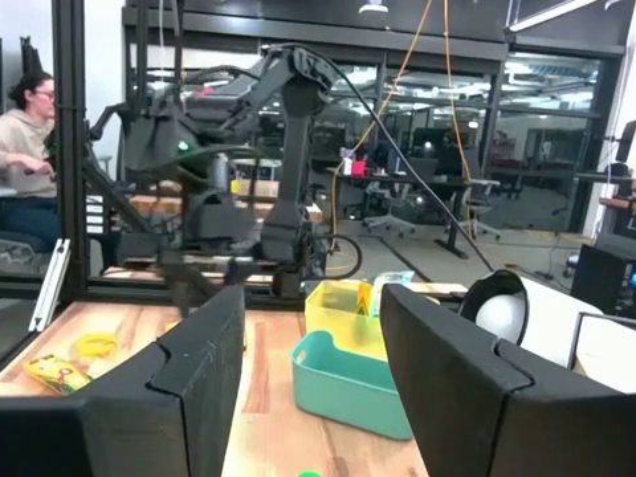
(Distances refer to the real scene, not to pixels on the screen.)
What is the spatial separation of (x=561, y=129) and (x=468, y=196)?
1115mm

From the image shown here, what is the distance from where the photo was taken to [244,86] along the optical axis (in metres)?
0.523

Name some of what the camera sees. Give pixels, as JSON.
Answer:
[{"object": "person", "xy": [16, 151]}]

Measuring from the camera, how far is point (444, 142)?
4.082m

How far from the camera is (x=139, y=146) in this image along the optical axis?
40.7 cm

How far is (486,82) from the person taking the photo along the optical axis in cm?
401.4

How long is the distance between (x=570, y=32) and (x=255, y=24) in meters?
2.917

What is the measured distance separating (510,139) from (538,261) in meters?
1.194

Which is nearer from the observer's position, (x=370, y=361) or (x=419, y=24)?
(x=370, y=361)

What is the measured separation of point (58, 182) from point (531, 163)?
14.613ft

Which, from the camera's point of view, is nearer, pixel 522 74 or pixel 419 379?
pixel 419 379

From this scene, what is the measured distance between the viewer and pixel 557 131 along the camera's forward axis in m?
4.264

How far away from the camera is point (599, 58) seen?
4.174 meters

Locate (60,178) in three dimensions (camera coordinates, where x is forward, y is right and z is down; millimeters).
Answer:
(628, -397, -93)

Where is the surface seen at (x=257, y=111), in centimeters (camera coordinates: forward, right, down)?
(52.0, -7.4, -15.4)

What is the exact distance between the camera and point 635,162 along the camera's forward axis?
366.5 cm

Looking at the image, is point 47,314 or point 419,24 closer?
point 47,314

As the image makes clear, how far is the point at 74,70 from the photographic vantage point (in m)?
0.601
